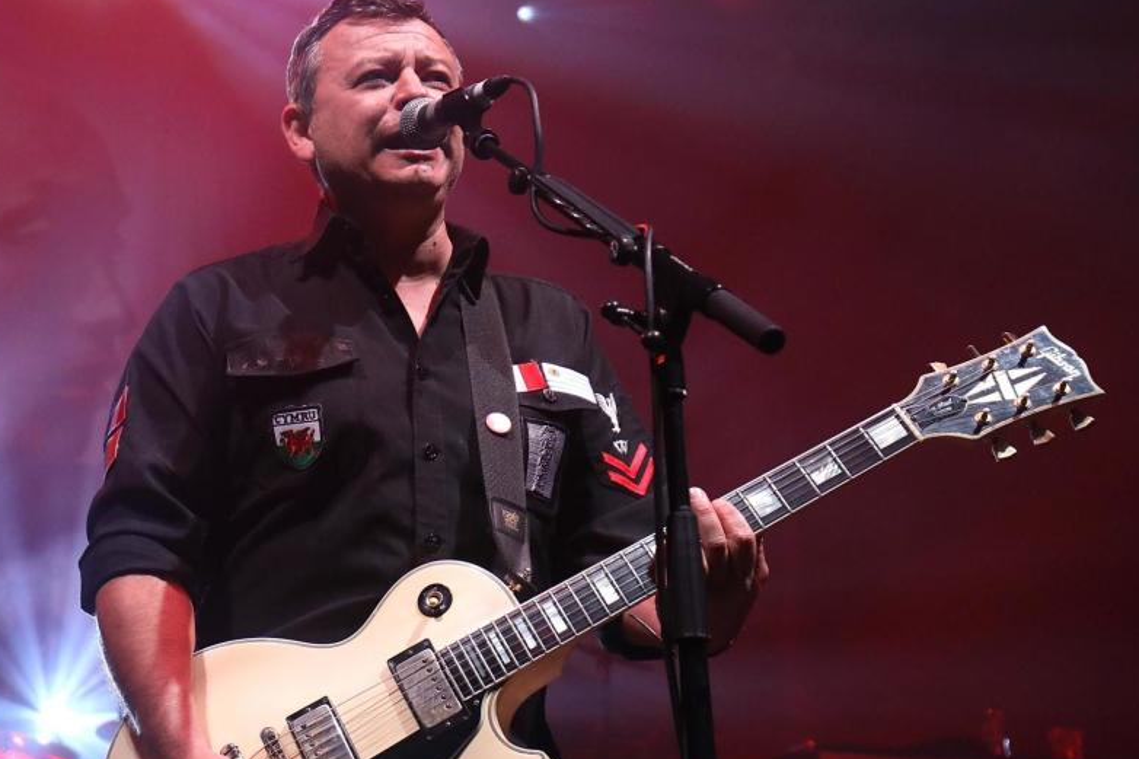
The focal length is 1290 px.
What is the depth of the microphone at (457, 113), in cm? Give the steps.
Edge pixels: (398, 121), (512, 87)
True size across the line of sight ≈ 22.5 cm
Size in pixels = sqrt((512 - 398)^2 + (121 - 87)^2) = 119 px
Distance from the camera = focal length * true size / size in pixels = 1290 * 22.5 / 119 = 243.9 cm
